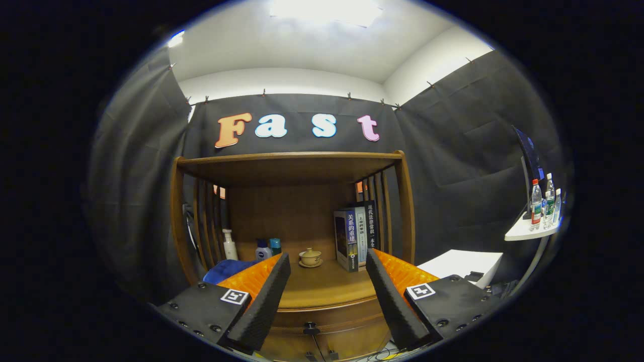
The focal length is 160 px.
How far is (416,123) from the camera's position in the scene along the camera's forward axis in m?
1.403

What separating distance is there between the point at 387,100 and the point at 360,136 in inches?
46.49

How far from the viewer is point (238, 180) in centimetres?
51.3

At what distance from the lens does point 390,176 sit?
120.7 centimetres

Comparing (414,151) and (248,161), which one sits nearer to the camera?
(248,161)

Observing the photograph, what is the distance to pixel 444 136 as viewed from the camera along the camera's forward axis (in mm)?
1106

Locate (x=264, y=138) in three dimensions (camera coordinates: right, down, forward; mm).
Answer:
(-465, -428, 1128)

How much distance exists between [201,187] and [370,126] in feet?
4.638

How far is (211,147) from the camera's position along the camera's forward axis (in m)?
1.017

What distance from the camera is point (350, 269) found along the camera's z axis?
494 millimetres

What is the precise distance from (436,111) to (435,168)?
0.663 m

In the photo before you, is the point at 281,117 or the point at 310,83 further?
the point at 310,83

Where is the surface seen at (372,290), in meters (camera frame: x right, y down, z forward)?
(0.127, 0.322, 0.354)

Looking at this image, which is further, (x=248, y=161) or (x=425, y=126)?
(x=425, y=126)

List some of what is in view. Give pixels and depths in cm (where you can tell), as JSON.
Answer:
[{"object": "saucer", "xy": [311, 265], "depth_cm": 56.3}, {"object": "small dark knob", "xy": [311, 330]}, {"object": "white table", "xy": [460, 264]}, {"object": "blue cloth", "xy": [226, 269], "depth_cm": 37.4}, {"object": "white pump bottle", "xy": [230, 245], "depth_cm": 49.8}]

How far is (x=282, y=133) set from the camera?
1.165 m

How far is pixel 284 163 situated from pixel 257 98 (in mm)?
1321

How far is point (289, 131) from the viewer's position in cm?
118.2
